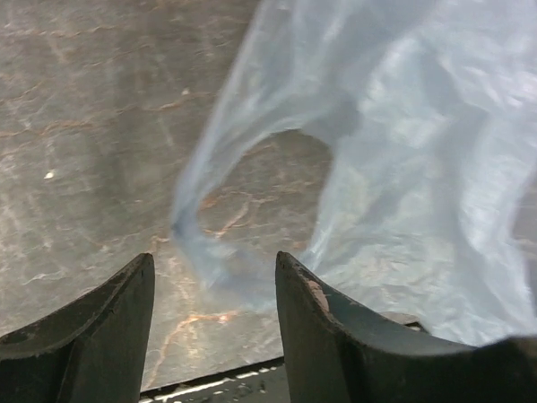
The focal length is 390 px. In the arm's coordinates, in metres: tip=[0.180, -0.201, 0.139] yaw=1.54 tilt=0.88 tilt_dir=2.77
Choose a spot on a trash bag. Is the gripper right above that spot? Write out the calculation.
Trash bag: at (409, 79)
Where the gripper would land: (146, 229)
Offset right in the image ≈ 0.199 m
Offset up in the image ≈ 0.110 m
Image right, in the arm's axes = (cos(yaw), sin(yaw)) = (cos(1.54), sin(1.54)) = (0.031, 1.000)
Image up, in the arm's axes = (-sin(yaw), cos(yaw)) = (-1.000, 0.031)
Move = offset right × image right + offset up × image up = 0.199 × (0.031, 1.000) + 0.110 × (-1.000, 0.031) = (-0.104, 0.202) m
New position = tip + move = (0.180, -0.201) + (-0.104, 0.202) = (0.076, 0.001) m
Length of the move = √((-0.104)² + 0.202²) = 0.227 m
Lined up (within 0.02 m)? 0.227 ≥ 0.02, so no
